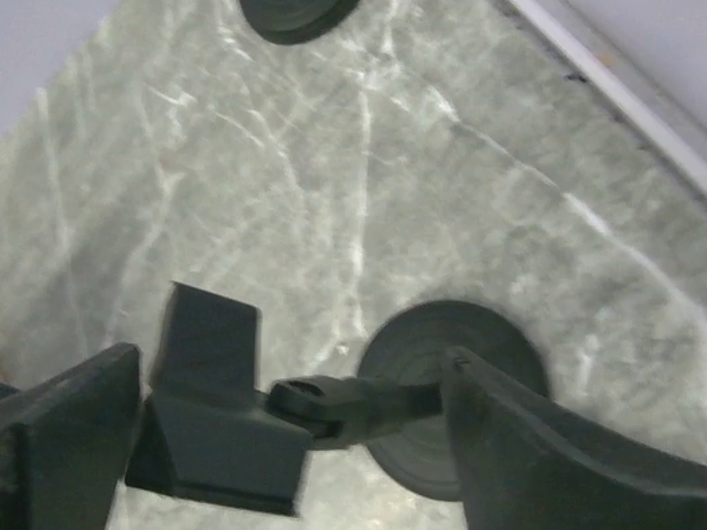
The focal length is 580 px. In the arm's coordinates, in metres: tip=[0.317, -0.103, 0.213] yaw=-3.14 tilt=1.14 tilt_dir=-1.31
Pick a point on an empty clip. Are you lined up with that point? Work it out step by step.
Empty clip: pixel (216, 408)
Going straight down, the gripper lands at: (479, 381)
Gap right in the image ≈ -0.006 m
Gap up in the image ≈ -0.013 m
Image right, in the arm's axes = (cos(yaw), sin(yaw)) = (cos(-3.14), sin(-3.14)) = (-1.000, -0.002)
Image up, in the arm's axes = (-sin(yaw), cos(yaw)) = (0.002, -1.000)
Move = gap right × image right + gap up × image up = -0.006 × (-1.000, -0.002) + (-0.013) × (0.002, -1.000) = (0.006, 0.013) m
Goal = tip + move = (0.317, -0.103) + (0.006, 0.013) = (0.323, -0.090) m
Distance to move = √(0.006² + 0.013²) = 0.014 m
Lined up (within 0.02 m)? 0.014 < 0.02, so yes
